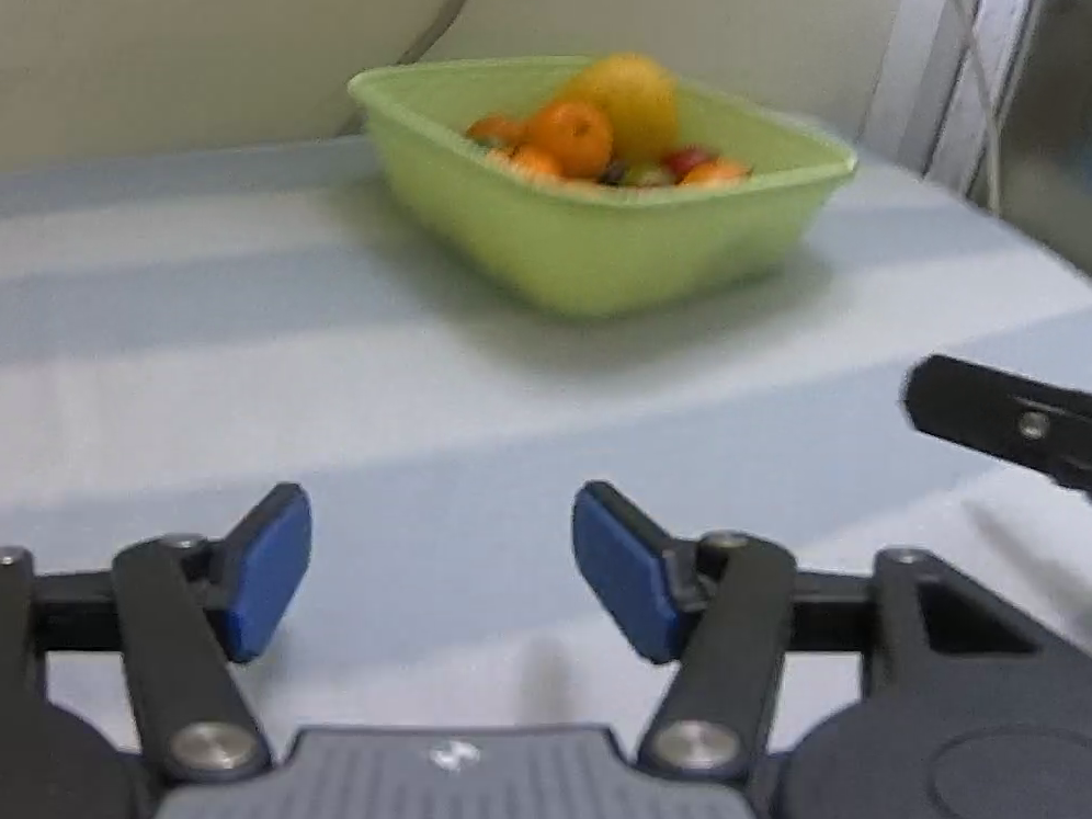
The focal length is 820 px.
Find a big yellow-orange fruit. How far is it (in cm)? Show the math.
Pixel: (632, 90)
Edge pixels: (592, 63), (673, 146)
Apparent span = sqrt((673 - 592)^2 + (146 - 63)^2) = 116 px
True span: about 5.2 cm
Distance from the camera = focal length * true span / apparent span = 820 * 5.2 / 116 = 36.8 cm
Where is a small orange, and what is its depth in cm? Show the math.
Pixel: (571, 129)
Edge pixels: (542, 109), (607, 163)
Apparent span = sqrt((607 - 542)^2 + (163 - 109)^2) = 85 px
True span: about 3.4 cm
Distance from the camera = focal length * true span / apparent span = 820 * 3.4 / 85 = 32.8 cm
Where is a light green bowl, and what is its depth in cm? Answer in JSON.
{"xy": [577, 248], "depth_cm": 24.8}
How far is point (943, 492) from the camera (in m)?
0.21
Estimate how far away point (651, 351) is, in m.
0.27
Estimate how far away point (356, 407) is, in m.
0.23
